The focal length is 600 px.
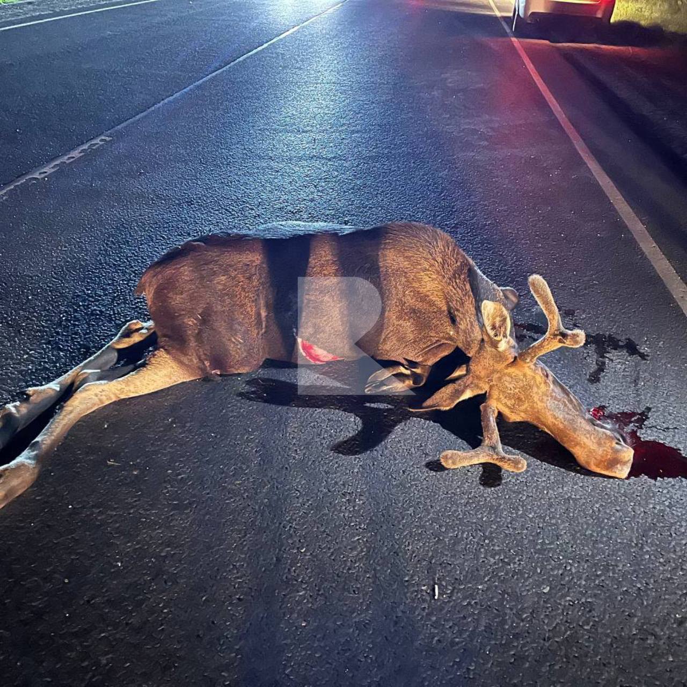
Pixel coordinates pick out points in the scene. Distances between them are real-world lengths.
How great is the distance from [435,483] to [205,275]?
1.73m

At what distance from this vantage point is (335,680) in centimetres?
231

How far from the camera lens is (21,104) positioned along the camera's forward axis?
320 inches

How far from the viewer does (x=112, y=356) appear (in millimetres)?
3793

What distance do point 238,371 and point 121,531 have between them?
1.18m

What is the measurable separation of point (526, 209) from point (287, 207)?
239 centimetres

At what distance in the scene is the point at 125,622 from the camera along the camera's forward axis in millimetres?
2465

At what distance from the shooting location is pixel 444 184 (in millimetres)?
6465

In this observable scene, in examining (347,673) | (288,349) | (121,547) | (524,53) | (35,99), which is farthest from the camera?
(524,53)

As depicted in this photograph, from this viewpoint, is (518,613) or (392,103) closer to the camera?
(518,613)

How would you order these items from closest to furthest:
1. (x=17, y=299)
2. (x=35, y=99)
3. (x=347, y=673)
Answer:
1. (x=347, y=673)
2. (x=17, y=299)
3. (x=35, y=99)

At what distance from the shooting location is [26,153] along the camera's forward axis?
6770mm

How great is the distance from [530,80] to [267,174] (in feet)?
19.7

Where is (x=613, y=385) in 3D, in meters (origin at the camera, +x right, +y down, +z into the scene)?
(1.73, 0.27, 3.81)

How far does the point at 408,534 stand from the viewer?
290 cm

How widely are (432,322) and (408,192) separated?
10.5 ft

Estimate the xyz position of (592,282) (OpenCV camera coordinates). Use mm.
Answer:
(2037, -498, 4863)

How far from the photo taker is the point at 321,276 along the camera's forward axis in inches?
134

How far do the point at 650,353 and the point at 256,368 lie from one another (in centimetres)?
269

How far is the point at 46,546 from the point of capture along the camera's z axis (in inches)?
108

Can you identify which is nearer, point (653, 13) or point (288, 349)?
point (288, 349)

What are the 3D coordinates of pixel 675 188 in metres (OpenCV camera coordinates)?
(3.64, -1.70, 6.52)
